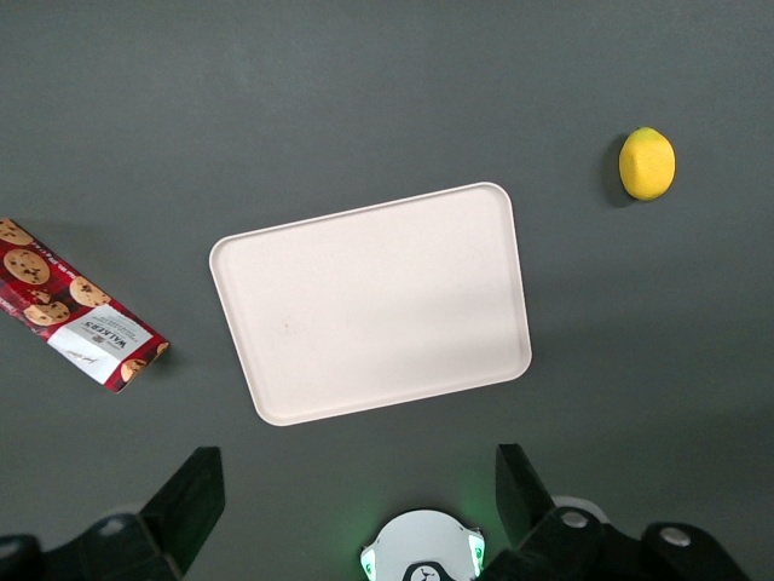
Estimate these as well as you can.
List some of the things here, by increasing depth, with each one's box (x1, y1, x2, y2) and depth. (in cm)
1. yellow lemon: [619, 127, 676, 201]; 52.0 cm
2. red cookie box: [0, 218, 169, 392]; 52.9 cm
3. white rectangular tray: [210, 183, 531, 425]; 59.0 cm

